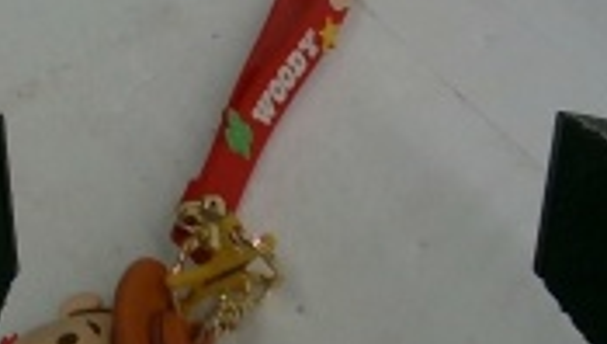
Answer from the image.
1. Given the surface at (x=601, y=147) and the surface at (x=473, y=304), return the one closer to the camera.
The surface at (x=601, y=147)
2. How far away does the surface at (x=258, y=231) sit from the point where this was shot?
207 mm
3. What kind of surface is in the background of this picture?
It is a plain, pale grey or whitish surface.
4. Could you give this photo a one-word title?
Keychain
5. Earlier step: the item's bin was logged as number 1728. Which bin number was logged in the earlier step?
The bin logged earlier was number 1728.
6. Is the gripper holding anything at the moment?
No, nothing between the jaws
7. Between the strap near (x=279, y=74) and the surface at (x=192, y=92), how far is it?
29 mm
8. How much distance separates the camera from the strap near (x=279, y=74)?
217 mm
